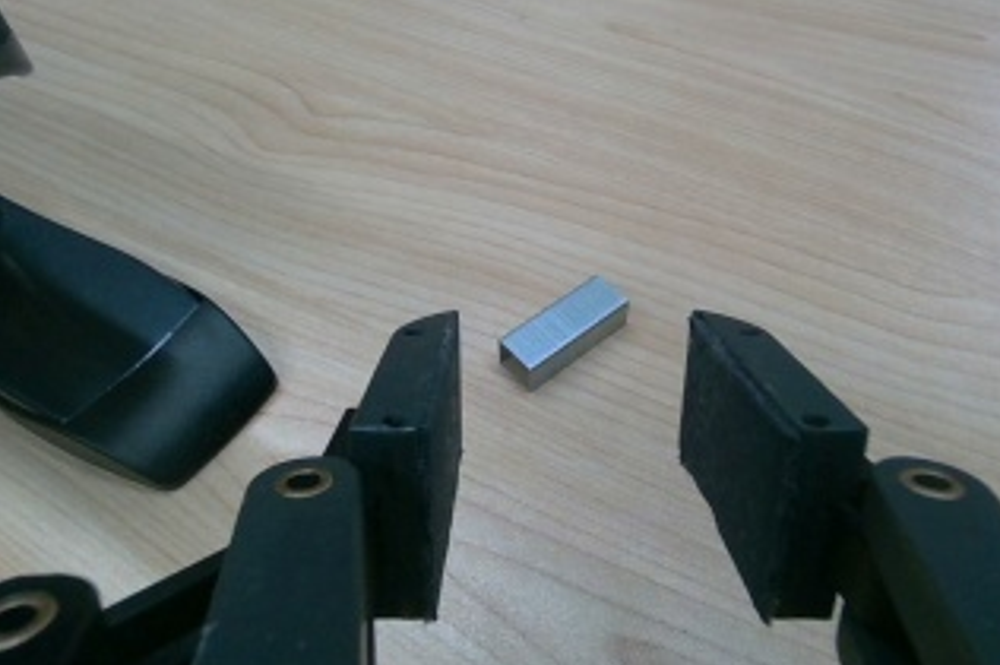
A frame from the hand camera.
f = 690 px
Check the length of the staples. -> 3.6 centimeters
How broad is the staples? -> 1.5 centimeters
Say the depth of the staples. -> 17.7 centimeters
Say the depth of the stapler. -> 17.5 centimeters
